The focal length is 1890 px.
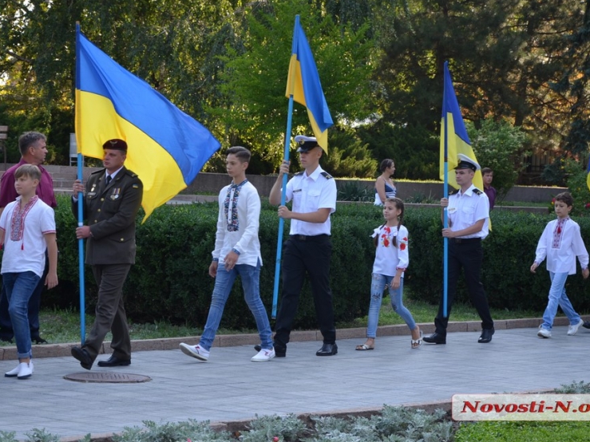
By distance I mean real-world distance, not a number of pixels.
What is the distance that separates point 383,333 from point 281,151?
133ft

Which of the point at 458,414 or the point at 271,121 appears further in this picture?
the point at 271,121

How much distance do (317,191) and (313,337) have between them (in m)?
2.94

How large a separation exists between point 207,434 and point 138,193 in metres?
5.23

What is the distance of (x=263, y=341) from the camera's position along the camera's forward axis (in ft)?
57.0

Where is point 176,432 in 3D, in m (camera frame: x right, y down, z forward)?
(-0.66, 1.17, 10.52)

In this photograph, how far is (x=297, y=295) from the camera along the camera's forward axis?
17848 millimetres

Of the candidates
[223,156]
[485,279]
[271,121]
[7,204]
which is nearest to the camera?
[7,204]

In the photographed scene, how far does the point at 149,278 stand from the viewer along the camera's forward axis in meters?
19.8

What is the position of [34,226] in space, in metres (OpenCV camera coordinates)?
(-2.06, 0.04, 14.99)

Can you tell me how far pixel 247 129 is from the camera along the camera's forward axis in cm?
5391

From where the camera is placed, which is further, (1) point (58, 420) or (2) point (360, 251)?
(2) point (360, 251)

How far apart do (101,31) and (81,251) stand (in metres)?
47.7

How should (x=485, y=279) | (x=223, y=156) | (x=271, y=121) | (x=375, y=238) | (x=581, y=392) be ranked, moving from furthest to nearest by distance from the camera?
(x=223, y=156) → (x=271, y=121) → (x=485, y=279) → (x=375, y=238) → (x=581, y=392)

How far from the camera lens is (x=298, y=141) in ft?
58.4

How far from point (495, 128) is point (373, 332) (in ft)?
152

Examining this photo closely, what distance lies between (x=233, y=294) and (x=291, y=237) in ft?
5.89

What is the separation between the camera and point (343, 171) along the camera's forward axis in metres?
66.9

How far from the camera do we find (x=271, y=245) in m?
20.4

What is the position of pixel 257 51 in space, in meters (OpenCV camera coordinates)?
(-0.99, -4.45, 49.66)

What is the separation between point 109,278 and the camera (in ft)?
50.5

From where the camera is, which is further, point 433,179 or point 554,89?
point 433,179

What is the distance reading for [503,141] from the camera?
59.7 meters
